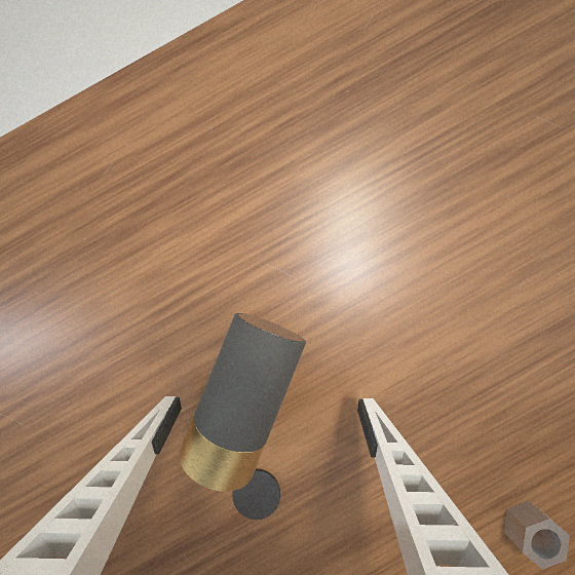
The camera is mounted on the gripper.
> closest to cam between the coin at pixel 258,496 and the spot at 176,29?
The coin at pixel 258,496.
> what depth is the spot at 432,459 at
12.5 centimetres.
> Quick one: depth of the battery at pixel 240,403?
9.4 centimetres.
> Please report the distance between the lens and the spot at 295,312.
12.8 centimetres.
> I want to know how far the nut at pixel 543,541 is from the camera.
11.9 centimetres.
